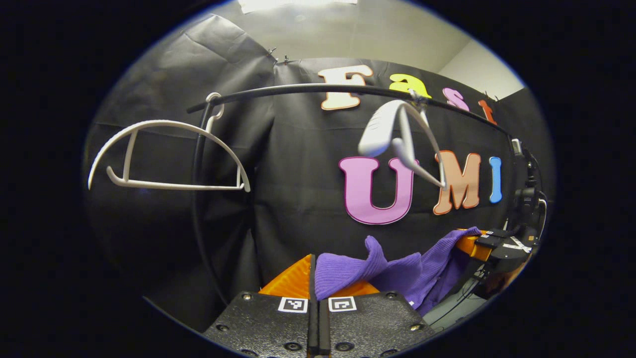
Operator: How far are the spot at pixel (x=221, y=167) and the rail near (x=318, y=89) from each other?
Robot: My estimate is 34.6 cm.
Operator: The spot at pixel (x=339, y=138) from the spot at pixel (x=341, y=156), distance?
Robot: 8.2 cm or so.
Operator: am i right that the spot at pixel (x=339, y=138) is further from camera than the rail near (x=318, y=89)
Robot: Yes.
